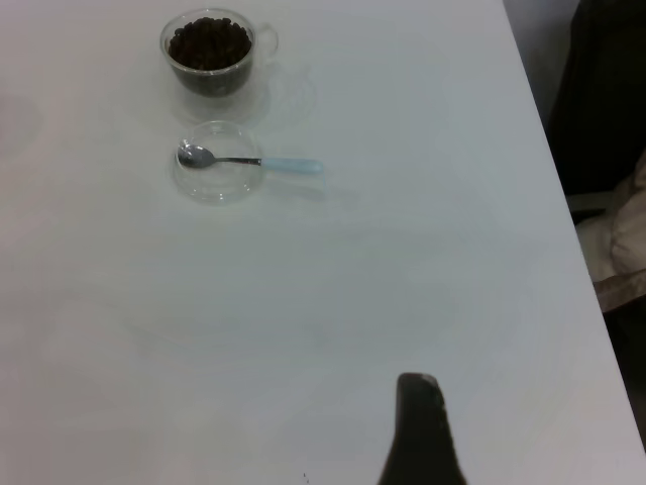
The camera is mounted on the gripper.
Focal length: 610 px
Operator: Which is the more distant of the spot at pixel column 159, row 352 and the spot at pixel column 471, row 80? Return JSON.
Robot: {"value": "spot at pixel column 471, row 80"}
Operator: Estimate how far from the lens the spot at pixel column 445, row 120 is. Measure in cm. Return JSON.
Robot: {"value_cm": 60.9}
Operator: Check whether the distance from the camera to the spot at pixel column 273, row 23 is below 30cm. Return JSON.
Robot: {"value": false}
